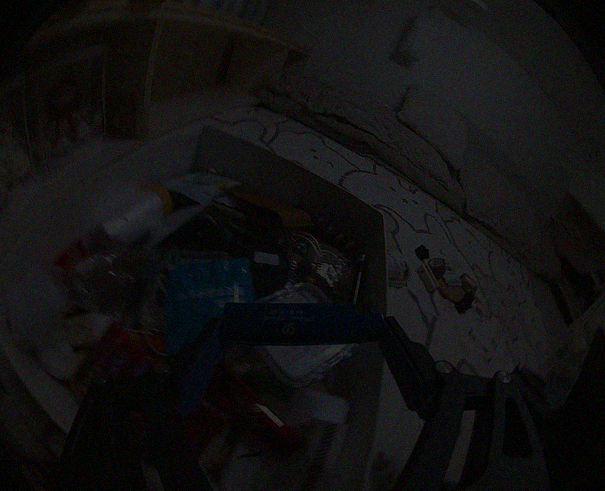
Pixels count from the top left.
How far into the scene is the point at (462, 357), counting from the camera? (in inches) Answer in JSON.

{"answer_in": 12.3}

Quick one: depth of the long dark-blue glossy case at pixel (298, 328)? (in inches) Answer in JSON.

{"answer_in": 4.2}

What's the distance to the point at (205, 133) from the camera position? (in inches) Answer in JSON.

{"answer_in": 9.9}

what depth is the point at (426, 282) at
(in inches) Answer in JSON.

{"answer_in": 16.2}

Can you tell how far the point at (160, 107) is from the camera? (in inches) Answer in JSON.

{"answer_in": 18.0}

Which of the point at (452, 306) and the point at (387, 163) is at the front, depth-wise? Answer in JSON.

{"answer": "point at (452, 306)"}

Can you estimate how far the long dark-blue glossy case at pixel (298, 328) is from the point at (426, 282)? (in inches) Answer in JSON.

{"answer_in": 15.6}

